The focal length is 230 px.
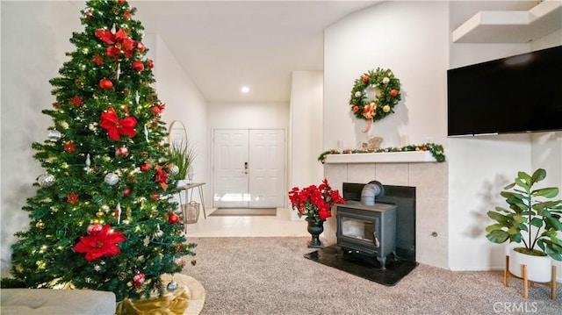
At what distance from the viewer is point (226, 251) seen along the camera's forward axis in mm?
2633

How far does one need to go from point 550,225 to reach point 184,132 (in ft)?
14.8

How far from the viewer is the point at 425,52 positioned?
7.66 ft

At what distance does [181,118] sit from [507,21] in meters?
4.15

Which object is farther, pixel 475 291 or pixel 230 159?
pixel 230 159

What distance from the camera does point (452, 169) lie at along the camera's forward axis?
2.19m

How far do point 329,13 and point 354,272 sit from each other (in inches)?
112

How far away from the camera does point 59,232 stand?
4.62ft

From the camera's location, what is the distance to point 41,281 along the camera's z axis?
1509mm

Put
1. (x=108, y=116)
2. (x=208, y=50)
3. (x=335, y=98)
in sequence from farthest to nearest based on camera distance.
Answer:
(x=208, y=50), (x=335, y=98), (x=108, y=116)

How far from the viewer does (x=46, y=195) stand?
1.40 m

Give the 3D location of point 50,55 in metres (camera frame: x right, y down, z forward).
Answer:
(-2.00, -0.88, 1.99)

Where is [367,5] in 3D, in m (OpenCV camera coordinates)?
(1.00, -1.76, 2.67)

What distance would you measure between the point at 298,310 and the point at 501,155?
2310 mm

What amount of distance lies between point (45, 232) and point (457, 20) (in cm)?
373

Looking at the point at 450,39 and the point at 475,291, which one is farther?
the point at 450,39

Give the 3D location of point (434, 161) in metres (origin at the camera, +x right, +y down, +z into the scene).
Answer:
(1.48, 0.03, 2.22)

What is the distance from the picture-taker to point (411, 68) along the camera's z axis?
2418 millimetres

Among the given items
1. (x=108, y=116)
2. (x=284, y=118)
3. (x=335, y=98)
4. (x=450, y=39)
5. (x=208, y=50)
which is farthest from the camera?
(x=284, y=118)

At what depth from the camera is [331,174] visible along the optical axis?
3.00 meters

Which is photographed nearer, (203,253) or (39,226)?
(39,226)

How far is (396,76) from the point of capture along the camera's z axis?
2.50m

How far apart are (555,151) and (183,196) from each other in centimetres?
465
